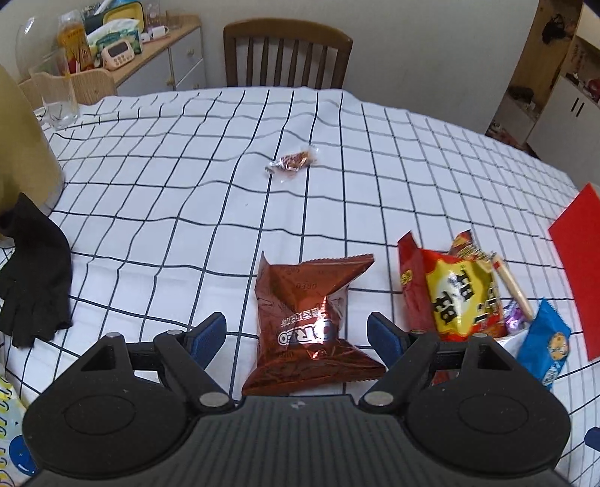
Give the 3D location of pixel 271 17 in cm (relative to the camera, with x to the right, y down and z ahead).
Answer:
(-8.4, -78.1, 69.8)

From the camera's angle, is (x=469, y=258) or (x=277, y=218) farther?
(x=277, y=218)

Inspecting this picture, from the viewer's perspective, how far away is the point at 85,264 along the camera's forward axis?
0.199m

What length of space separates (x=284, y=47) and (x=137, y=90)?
58.4 cm

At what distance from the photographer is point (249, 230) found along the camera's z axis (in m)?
0.234

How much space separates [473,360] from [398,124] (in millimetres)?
379

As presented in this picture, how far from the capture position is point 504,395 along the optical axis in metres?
0.047

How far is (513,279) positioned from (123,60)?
76.3 cm

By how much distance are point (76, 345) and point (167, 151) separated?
0.230 meters

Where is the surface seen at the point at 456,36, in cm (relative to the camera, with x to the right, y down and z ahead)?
(59.8, -79.7, 68.7)

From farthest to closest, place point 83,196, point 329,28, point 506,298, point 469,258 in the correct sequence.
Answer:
1. point 329,28
2. point 83,196
3. point 506,298
4. point 469,258

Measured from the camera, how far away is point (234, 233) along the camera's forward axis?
9.07 inches

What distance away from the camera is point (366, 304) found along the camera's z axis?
0.677 feet

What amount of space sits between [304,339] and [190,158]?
23.8cm

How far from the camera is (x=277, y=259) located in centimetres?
22.0

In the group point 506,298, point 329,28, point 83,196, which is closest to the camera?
point 506,298

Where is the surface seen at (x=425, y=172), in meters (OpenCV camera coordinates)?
(0.157, -0.094, 0.307)

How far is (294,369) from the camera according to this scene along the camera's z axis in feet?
0.460

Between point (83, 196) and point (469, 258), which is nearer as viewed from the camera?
point (469, 258)

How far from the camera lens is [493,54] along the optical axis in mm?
702

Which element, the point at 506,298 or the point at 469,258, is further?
the point at 506,298

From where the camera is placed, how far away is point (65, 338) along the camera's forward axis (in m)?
0.160

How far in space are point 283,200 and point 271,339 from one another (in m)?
0.143
